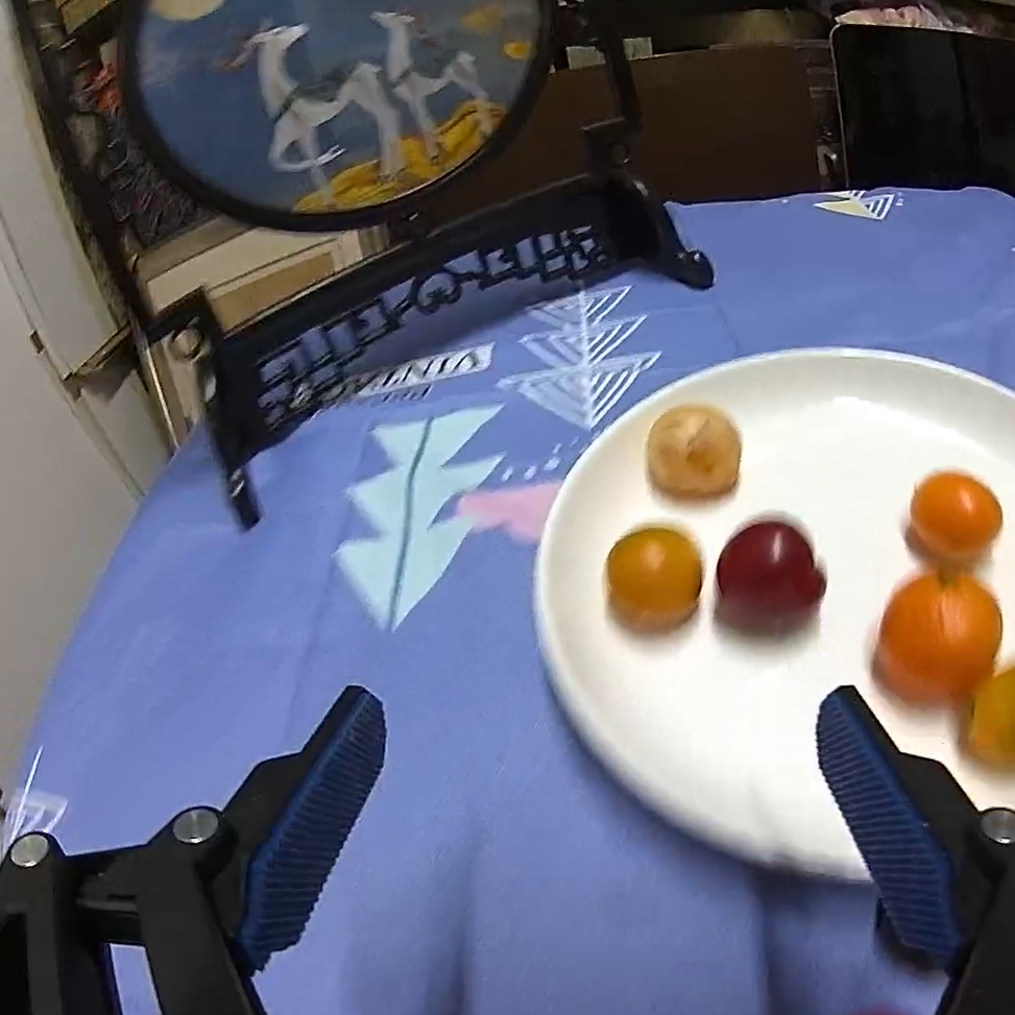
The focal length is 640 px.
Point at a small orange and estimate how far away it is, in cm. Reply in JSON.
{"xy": [952, 508], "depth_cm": 22.0}
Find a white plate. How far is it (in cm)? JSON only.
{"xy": [703, 720], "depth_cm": 21.0}
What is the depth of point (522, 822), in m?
0.203
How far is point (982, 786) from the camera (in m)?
0.168
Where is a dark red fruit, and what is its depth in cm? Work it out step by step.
Position in the image: (773, 583)
Edge pixels: (771, 521), (771, 632)
Span in pixels = 632 - 521 = 111 px
Real span ≈ 4.0 cm
Depth = focal length · real span / span in pixels = 640 · 4.0 / 111 = 23.1 cm
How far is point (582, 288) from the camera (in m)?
0.508
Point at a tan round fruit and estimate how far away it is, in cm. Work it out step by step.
Position in the image: (692, 442)
Edge pixels: (646, 452), (741, 452)
Span in pixels = 741 - 646 = 95 px
Real span ≈ 4.1 cm
Depth = focal length · real span / span in pixels = 640 · 4.1 / 95 = 27.6 cm
